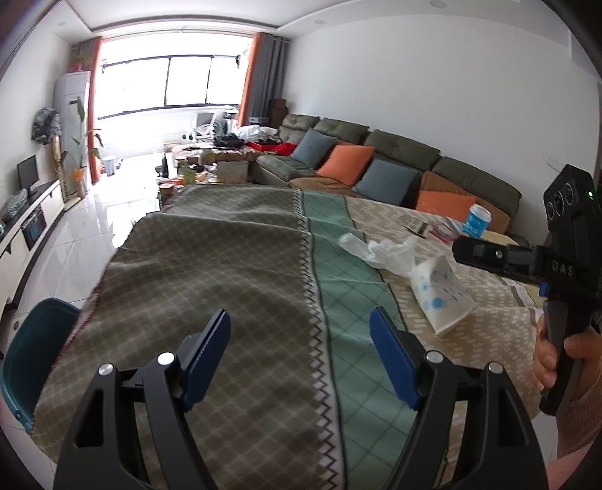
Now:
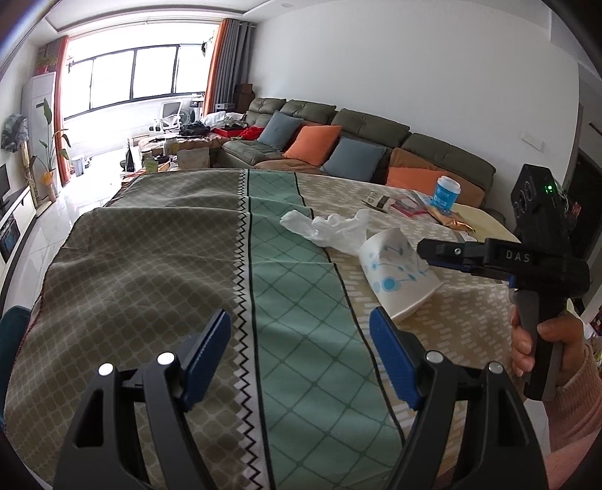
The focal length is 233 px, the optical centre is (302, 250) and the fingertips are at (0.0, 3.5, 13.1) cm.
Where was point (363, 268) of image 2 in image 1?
[413, 288]
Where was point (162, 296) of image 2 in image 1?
[240, 305]
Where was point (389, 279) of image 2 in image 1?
[437, 299]
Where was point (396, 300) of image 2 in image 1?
[441, 317]
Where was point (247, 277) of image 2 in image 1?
[316, 292]
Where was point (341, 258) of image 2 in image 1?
[392, 279]
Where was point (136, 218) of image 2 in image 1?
[202, 228]
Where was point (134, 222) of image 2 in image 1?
[199, 232]
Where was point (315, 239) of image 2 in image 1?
[371, 261]
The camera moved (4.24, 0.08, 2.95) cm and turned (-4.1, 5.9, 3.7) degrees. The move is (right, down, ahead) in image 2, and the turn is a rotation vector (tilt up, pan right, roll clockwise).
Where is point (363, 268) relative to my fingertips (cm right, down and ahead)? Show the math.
In image 1: (413, 288)
Lens distortion: too large to triangulate
Estimated depth ≈ 22.4 cm
Right of the camera = (x - centre x) · depth / focal length = (363 - 302) · 22.4 / 233 = 5.9 cm
Down from the camera = (y - centre y) · depth / focal length = (268 - 250) · 22.4 / 233 = 1.7 cm
Offset = (right, down, depth) - fingertips = (5.9, 1.7, 22.4) - (0.0, 3.5, 13.1) = (5.9, -1.8, 9.3) cm
Between the fingers? no
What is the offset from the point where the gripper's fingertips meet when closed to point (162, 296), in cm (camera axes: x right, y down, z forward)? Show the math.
In image 1: (240, 305)
Lens distortion: too large to triangulate
Estimated depth ≈ 16.0 cm
Right of the camera ≈ -11.3 cm
Down from the camera ≈ 3.7 cm
Offset = (right, down, depth) - fingertips = (-11.3, 3.7, 16.0) - (0.0, 3.5, 13.1) = (-11.3, 0.2, 2.9) cm
Between the fingers? no
